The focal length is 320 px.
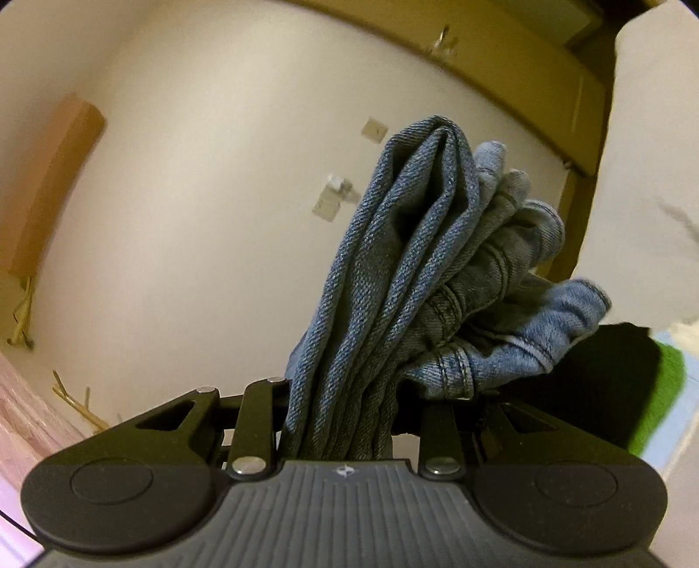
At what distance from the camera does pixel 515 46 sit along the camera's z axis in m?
1.152

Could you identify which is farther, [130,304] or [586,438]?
[130,304]

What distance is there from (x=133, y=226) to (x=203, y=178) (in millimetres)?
380

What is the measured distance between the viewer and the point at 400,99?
50.16 inches

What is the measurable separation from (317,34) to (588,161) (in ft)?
4.973

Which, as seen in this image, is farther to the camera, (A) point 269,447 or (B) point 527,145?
(B) point 527,145

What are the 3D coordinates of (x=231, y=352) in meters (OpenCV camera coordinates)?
(-0.480, 0.225, 1.316)

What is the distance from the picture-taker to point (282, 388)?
0.099 meters

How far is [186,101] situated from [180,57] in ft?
0.977

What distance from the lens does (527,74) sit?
117.7 cm

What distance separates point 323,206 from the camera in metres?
1.306

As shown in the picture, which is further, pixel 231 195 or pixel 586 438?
pixel 231 195

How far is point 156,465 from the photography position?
52 millimetres

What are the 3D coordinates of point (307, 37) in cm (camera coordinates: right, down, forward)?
(-18.6, -127.0, 121.0)

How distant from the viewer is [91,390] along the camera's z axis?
1.202 metres

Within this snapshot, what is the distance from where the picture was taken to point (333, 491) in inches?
2.08

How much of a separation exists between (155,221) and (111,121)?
629mm
